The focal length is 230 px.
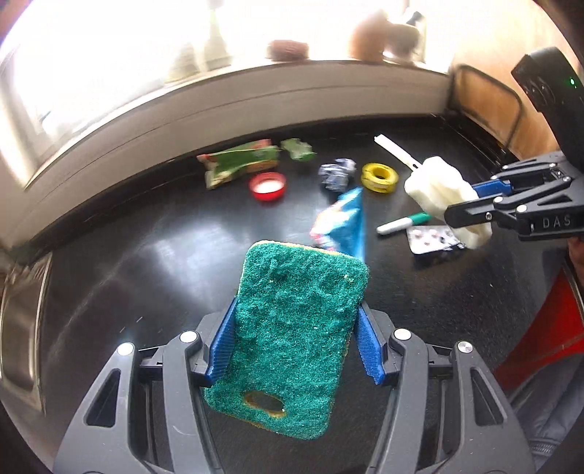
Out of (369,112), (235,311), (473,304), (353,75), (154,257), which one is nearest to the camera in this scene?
(235,311)

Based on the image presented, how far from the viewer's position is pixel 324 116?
42.1cm

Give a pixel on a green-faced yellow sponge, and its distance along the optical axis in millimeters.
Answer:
(292,339), 93 millimeters

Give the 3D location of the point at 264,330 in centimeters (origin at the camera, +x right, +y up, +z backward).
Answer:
(-1.3, -4.3, -9.6)

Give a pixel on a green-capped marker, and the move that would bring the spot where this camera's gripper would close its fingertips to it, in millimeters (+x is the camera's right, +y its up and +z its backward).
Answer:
(403, 224), offset (154, 51, -155)

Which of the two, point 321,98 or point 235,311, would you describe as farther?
point 321,98

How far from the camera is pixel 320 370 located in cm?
8.7

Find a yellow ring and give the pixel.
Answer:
[380, 177]

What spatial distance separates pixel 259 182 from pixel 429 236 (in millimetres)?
276

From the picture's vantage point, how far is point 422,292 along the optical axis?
0.238m

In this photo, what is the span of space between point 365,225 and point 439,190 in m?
0.166

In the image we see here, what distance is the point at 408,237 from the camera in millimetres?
284

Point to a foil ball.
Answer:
(336,173)

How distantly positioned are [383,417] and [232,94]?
509 millimetres

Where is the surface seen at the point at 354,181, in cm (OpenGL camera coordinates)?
(10.2, 9.3, -35.8)

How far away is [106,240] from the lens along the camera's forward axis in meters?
0.319

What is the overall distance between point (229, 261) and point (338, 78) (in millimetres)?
395

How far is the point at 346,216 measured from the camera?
10.27 inches

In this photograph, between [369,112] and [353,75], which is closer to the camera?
[353,75]

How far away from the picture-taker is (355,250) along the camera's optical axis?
0.261 metres

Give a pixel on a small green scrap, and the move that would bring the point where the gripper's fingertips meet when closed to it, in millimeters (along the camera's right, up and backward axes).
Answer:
[299,150], offset (12, 189, -249)

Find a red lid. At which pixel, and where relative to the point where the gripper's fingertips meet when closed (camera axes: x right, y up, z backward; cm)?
[267, 186], offset (-4.0, 11.5, -22.0)

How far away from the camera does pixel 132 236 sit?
12.54 inches
